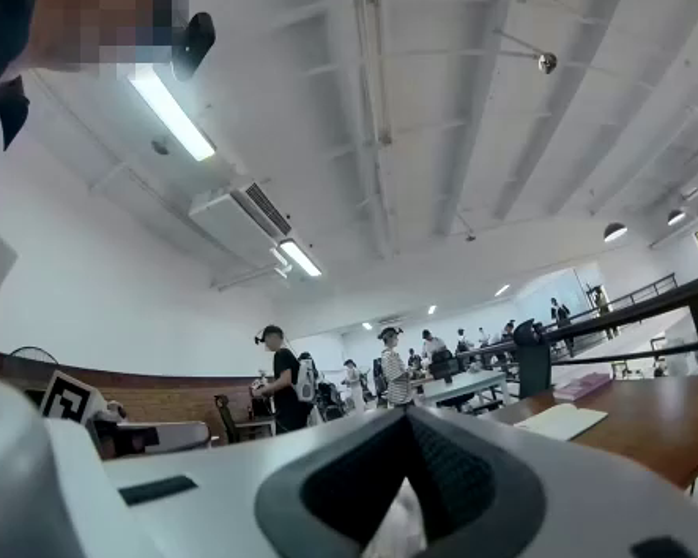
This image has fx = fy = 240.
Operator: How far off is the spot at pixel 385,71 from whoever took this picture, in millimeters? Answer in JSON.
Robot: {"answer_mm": 1836}
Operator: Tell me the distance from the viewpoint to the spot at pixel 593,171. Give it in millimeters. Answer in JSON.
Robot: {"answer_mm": 2760}
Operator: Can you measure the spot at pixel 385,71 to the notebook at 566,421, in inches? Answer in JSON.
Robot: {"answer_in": 110.6}
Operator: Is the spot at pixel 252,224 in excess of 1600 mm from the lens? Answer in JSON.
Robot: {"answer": true}
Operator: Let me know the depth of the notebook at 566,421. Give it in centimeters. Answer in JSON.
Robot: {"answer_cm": 48.3}
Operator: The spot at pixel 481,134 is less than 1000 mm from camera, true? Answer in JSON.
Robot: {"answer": false}
